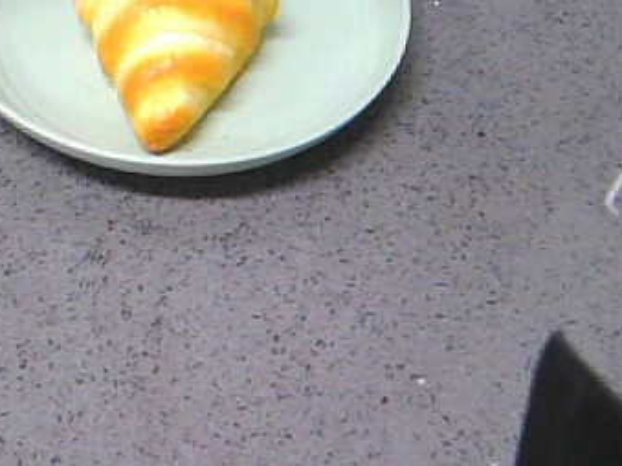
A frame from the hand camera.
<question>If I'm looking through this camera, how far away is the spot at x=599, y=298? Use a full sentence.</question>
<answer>The camera sees the spot at x=599, y=298 at a depth of 34.5 cm.</answer>
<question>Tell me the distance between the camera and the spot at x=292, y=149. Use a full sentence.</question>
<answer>The spot at x=292, y=149 has a depth from the camera of 33.1 cm.</answer>
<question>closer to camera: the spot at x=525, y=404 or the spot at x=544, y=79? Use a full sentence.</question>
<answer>Checking the spot at x=525, y=404 against the spot at x=544, y=79, the one with less depth is the spot at x=525, y=404.</answer>
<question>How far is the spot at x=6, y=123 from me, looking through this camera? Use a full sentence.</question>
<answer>From the lens, the spot at x=6, y=123 is about 35.1 cm away.</answer>
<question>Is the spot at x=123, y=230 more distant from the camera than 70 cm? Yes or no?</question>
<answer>no</answer>
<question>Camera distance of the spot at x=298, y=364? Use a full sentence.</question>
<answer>The photo places the spot at x=298, y=364 at a depth of 31.0 cm.</answer>
